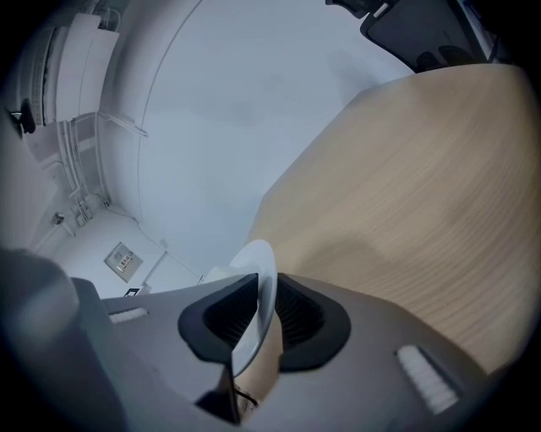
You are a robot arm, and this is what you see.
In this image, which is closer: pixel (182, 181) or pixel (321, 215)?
Pixel (321, 215)
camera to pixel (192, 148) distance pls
~85.8 centimetres
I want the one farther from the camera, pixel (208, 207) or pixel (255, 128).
Pixel (208, 207)
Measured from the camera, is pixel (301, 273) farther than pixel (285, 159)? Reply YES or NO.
NO
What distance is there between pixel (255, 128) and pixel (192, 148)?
~53.3 centimetres
